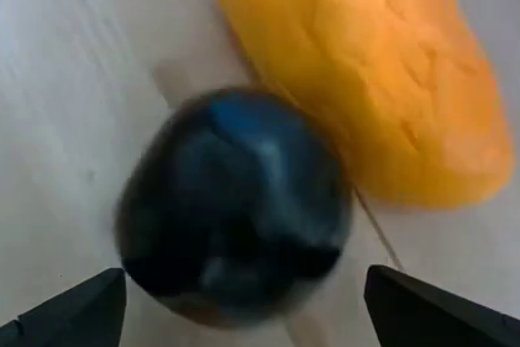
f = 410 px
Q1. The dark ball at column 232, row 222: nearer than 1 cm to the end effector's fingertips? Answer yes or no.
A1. no

